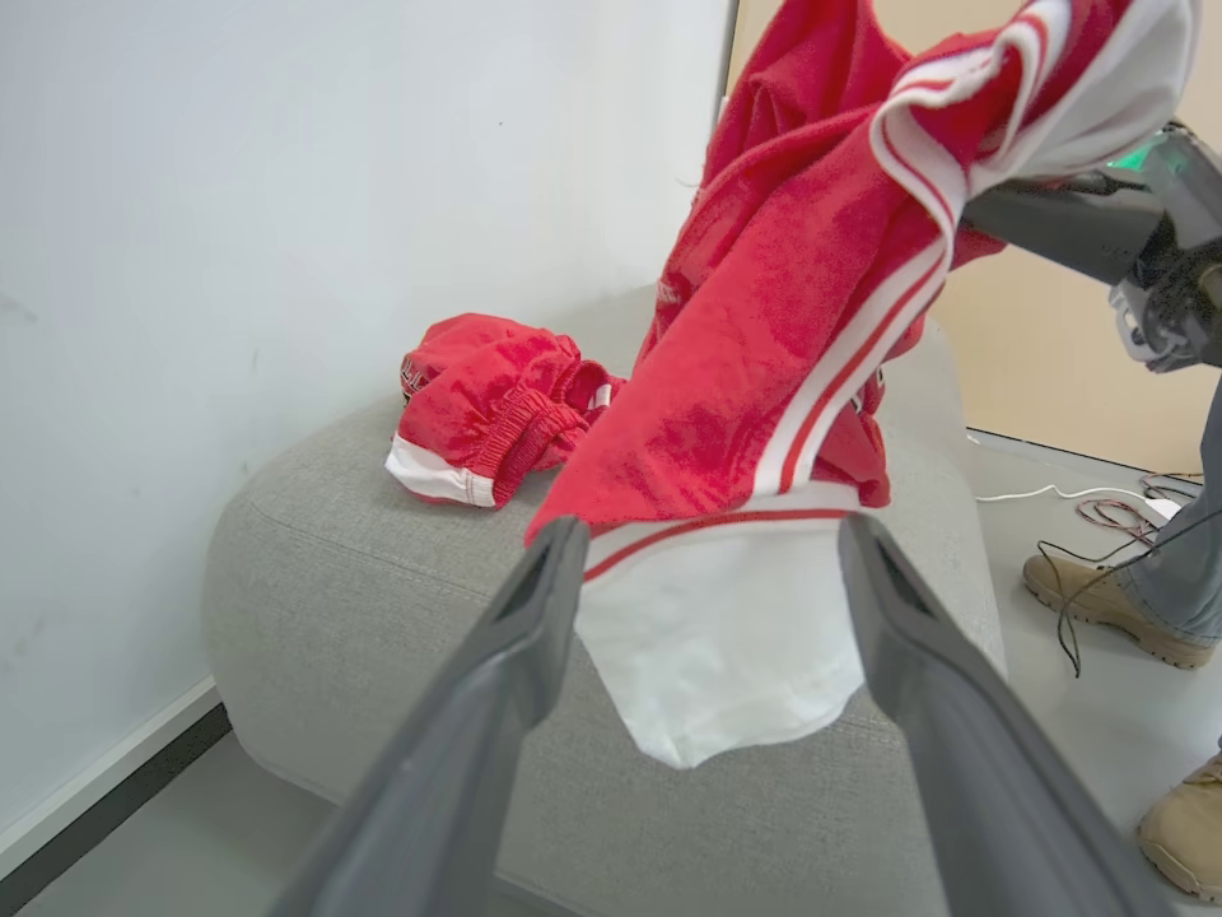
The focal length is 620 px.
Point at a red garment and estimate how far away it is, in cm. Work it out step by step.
Position in the image: (505, 392)
Edge pixels: (418, 496), (545, 330)
Span in the image = sqrt((545 - 418)^2 + (496 - 330)^2) = 209 px
True span: about 14.1 cm
Distance from the camera = focal length * true span / span in the image = 620 * 14.1 / 209 = 41.8 cm
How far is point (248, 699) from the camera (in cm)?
43.9
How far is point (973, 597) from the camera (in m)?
0.413
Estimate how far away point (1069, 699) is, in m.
0.815
